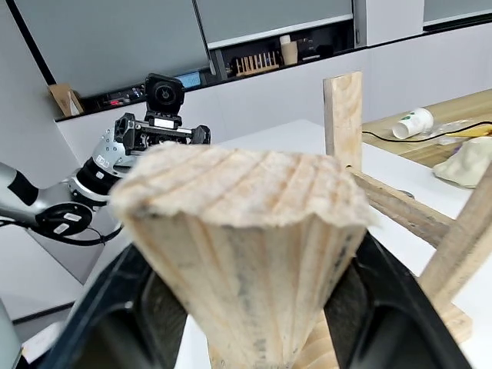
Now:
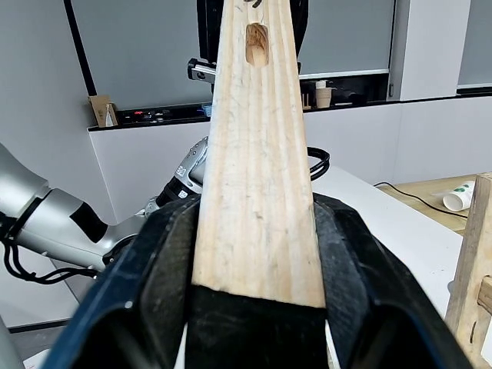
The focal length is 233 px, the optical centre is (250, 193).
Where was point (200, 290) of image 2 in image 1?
moved
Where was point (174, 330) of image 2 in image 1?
on the gripper
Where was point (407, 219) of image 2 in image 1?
hidden
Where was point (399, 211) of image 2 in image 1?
hidden
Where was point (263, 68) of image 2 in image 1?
out of view
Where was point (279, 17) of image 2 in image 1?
out of view
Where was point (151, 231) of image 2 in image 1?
on the gripper
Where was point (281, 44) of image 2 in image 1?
out of view
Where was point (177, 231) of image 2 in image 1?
on the gripper
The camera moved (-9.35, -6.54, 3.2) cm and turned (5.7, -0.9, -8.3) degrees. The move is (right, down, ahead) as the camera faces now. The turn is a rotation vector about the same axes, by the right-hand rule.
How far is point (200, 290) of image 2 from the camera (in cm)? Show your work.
Same point in image 1: it moved, so can't triangulate
Estimated depth: about 6.8 cm
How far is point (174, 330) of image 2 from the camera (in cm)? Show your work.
Same point in image 1: it moves with the camera, so can't triangulate
Estimated depth: about 6.3 cm
